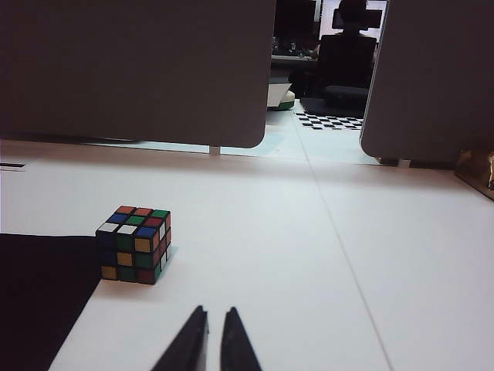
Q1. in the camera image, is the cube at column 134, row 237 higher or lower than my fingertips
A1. higher

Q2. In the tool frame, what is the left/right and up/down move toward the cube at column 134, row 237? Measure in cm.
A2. 10.9 cm left; 14.2 cm down

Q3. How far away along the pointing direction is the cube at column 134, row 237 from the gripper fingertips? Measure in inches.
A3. 7.9 in

